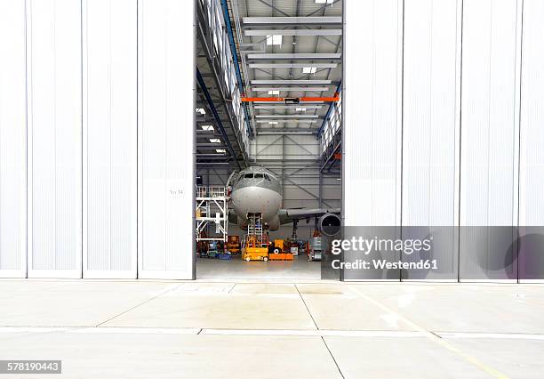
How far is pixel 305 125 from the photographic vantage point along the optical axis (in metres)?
33.9

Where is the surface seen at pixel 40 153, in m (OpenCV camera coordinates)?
(-7.69, -1.20, 11.14)

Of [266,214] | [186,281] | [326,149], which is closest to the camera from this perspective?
[186,281]

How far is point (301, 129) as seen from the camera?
113 feet

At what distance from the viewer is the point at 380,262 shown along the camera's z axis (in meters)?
11.0

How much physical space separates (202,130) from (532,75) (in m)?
17.4

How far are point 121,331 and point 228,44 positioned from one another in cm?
1548

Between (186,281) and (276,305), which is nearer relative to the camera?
(276,305)

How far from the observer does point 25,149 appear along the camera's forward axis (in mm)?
11156

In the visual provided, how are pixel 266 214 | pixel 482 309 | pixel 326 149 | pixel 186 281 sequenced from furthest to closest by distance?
pixel 326 149 → pixel 266 214 → pixel 186 281 → pixel 482 309

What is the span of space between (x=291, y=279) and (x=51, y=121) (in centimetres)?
962

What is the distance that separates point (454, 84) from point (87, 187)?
493 inches

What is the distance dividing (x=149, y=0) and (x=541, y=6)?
42.4 ft

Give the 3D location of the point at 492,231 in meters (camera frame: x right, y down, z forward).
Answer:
(7.16, 1.37, 10.87)

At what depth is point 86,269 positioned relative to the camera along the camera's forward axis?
1088cm

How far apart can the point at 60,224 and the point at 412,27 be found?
43.4 feet

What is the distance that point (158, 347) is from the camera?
4.93 meters

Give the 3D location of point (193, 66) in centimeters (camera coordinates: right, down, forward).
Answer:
(-259, -406, 1105)

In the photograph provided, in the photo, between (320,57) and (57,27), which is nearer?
(57,27)

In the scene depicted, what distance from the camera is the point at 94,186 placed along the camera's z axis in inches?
432

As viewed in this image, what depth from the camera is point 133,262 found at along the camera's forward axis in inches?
425

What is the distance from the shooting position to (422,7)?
11016 millimetres

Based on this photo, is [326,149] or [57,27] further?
[326,149]
